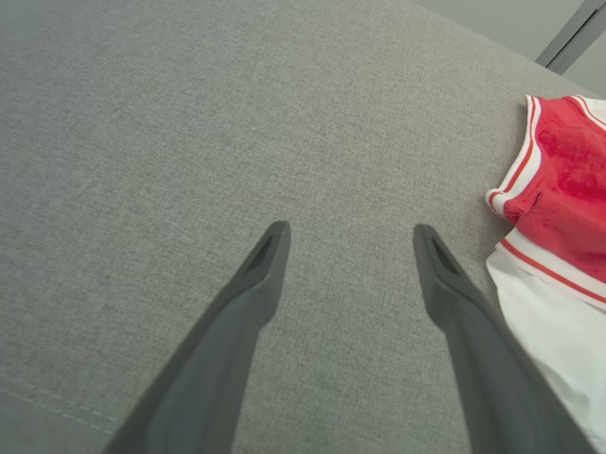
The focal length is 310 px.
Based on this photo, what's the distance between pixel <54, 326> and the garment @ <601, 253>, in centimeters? 30.5 centimeters
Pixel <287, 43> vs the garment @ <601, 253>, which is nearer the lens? The garment @ <601, 253>
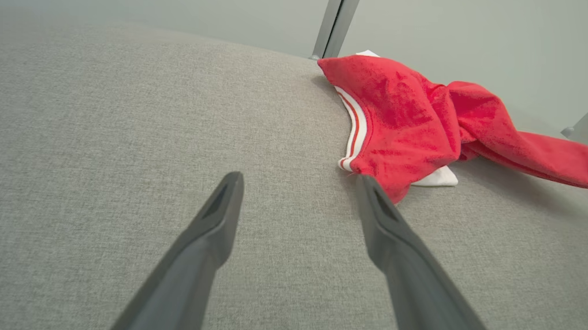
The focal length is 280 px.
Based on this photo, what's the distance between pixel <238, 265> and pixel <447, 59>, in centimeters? 91.3 centimeters
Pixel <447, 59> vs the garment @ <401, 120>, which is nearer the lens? The garment @ <401, 120>
